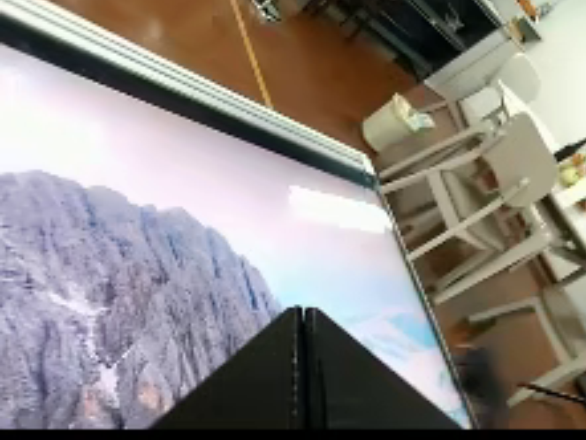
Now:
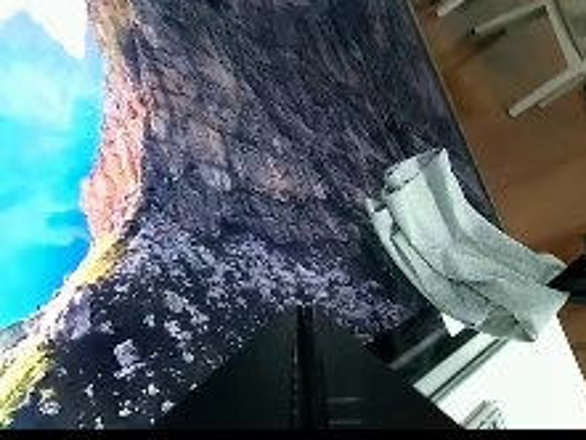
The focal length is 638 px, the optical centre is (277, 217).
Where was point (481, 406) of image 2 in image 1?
out of view
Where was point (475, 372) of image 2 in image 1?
out of view
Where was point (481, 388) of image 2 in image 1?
out of view
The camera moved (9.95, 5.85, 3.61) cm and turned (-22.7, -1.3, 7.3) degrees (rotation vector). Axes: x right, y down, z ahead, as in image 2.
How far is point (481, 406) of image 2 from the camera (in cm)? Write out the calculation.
Match in image 1: out of view, so can't triangulate
Estimated depth ≈ 89.4 cm
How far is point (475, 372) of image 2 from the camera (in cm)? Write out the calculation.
Match in image 1: out of view, so can't triangulate
Estimated depth ≈ 92.6 cm
